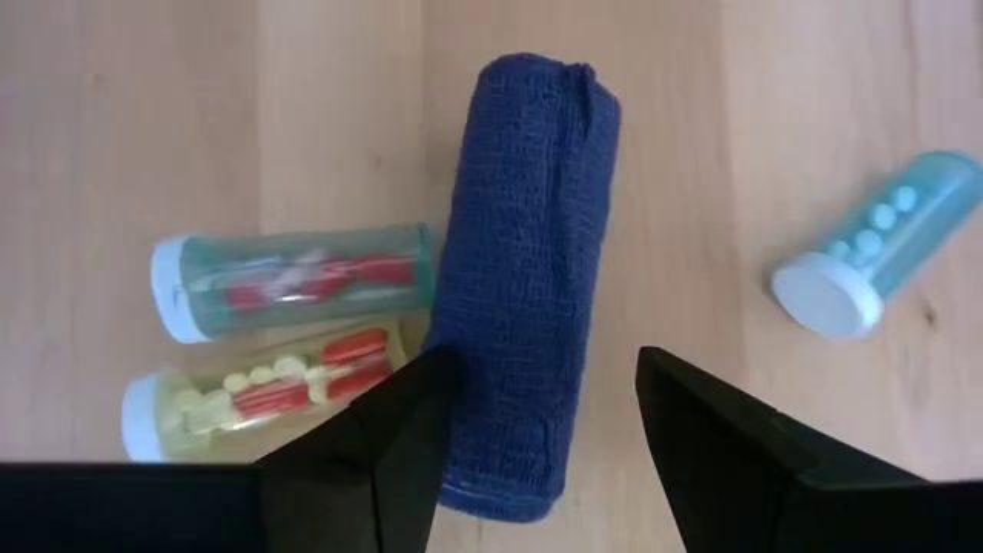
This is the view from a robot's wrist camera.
If the image were rotated by four quarter turns, would the white cap at (165, 261) sit on the right or left?
left

If a finger tracing straight across the picture must touch the dark blue wrap roll before the white cap at (165, 261), does it start from the left or right?
right

